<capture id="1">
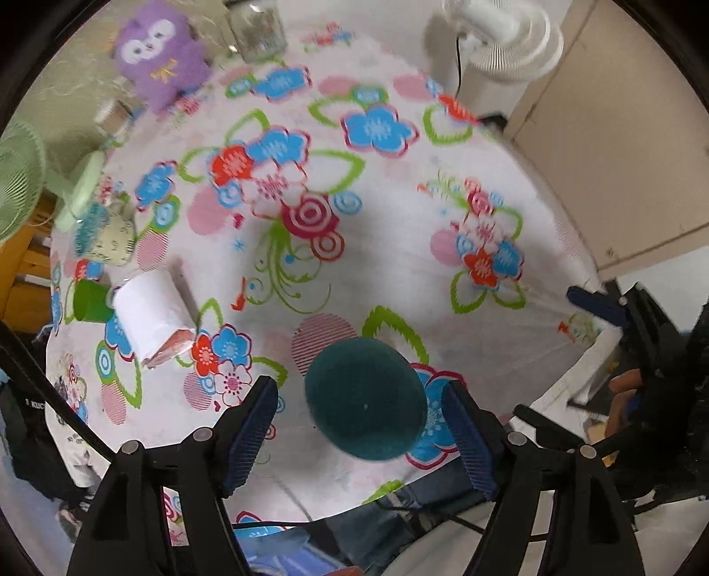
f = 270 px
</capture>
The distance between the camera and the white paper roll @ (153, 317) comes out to 18 cm.
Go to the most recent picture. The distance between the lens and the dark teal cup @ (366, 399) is 11 cm.
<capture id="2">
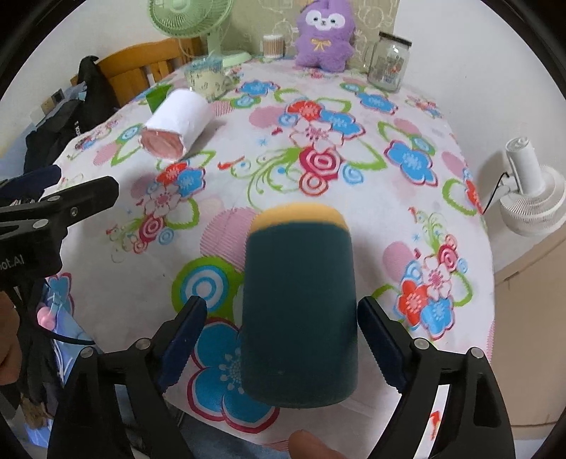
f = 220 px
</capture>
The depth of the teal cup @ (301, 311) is 9 cm.
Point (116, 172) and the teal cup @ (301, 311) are 29 cm apart.
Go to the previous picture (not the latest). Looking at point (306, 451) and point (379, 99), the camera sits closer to point (306, 451).
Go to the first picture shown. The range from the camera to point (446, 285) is 23 cm.
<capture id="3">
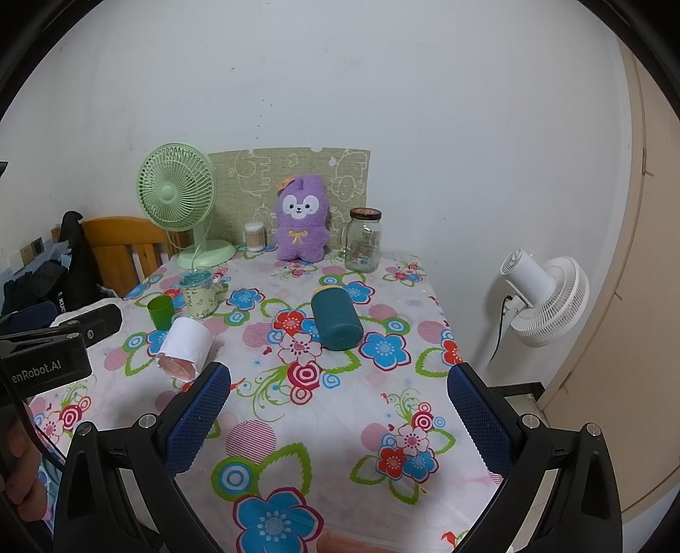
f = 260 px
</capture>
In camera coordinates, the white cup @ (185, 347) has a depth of 30 cm.
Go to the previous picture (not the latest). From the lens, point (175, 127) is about 18 cm away.
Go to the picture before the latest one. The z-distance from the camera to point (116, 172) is 22 cm.
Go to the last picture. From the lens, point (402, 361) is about 37 cm away.
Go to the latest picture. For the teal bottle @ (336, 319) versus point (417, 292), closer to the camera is the teal bottle @ (336, 319).
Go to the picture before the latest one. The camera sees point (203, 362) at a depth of 13 cm.
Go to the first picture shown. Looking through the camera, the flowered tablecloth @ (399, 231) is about 24 cm away.
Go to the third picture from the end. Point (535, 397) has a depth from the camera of 21 cm.
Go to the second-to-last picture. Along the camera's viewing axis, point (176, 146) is 21 cm out.
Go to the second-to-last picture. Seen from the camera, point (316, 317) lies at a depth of 9 cm.
